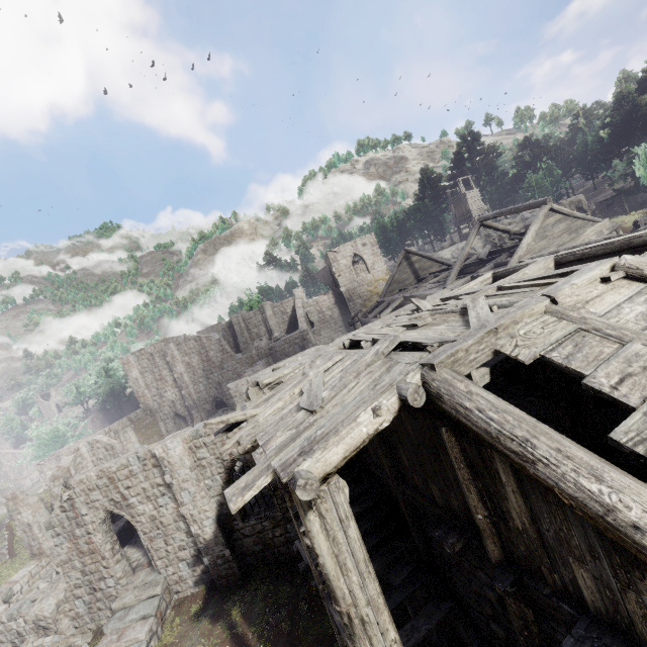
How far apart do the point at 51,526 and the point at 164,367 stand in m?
20.9

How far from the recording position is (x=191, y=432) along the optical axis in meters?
14.9

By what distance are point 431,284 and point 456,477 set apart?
21.7m

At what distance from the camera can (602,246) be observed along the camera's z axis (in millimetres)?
8188

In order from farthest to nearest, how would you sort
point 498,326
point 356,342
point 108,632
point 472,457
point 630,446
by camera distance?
point 108,632, point 356,342, point 498,326, point 472,457, point 630,446

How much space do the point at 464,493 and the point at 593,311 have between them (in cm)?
361

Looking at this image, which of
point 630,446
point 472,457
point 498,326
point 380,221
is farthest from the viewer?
point 380,221

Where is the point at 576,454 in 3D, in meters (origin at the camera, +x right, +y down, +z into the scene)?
(2.56, 1.32, 3.27)

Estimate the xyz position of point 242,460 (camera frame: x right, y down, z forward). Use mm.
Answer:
(-3748, 6309, 14898)

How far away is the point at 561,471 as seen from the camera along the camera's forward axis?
10.7ft

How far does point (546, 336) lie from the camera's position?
491cm

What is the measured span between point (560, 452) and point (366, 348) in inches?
172

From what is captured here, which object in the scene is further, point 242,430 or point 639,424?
point 242,430

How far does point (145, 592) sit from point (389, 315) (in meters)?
17.1

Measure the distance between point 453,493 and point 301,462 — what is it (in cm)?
295

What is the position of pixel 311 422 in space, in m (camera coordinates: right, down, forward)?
(-0.18, 1.56, 5.11)

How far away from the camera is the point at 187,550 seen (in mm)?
15516

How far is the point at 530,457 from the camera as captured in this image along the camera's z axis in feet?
11.5

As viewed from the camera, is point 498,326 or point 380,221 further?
point 380,221

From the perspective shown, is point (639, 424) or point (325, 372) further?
point (325, 372)

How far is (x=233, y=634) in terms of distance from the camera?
13.2 metres

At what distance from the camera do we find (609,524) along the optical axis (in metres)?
2.93

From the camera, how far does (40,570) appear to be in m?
20.2
